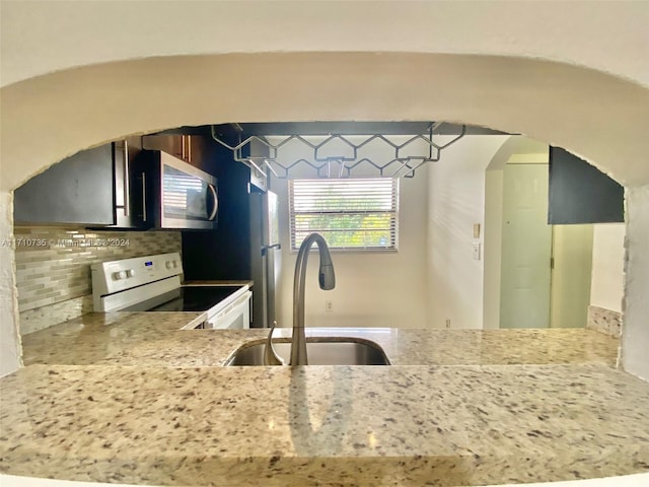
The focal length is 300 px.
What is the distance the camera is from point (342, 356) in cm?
120

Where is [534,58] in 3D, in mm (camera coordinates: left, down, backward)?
(-272, -239, -390)

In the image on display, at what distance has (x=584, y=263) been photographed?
254cm

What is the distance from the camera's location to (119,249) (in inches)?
69.5

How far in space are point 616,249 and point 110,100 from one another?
1.52 meters

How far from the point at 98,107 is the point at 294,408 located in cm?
58

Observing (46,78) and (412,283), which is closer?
(46,78)

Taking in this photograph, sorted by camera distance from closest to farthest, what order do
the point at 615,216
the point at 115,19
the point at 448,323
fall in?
the point at 115,19, the point at 615,216, the point at 448,323

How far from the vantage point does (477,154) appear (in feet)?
7.75

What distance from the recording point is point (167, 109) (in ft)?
1.67

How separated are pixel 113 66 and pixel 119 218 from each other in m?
1.05

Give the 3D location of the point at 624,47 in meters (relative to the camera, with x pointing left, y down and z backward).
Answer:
(-0.39, -0.25, -0.39)

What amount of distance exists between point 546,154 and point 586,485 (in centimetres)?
271

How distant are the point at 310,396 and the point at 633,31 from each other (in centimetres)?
69

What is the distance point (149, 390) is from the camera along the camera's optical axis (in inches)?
21.0

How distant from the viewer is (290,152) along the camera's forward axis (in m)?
3.58

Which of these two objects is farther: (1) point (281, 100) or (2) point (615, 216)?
(2) point (615, 216)

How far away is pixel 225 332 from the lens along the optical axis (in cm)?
116

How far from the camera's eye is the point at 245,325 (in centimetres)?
234

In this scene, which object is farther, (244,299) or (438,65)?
(244,299)

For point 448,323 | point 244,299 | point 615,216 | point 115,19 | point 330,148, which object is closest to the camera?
point 115,19

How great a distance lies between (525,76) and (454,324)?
2.77m

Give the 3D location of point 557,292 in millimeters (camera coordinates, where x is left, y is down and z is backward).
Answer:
(-1960, 414, -2545)
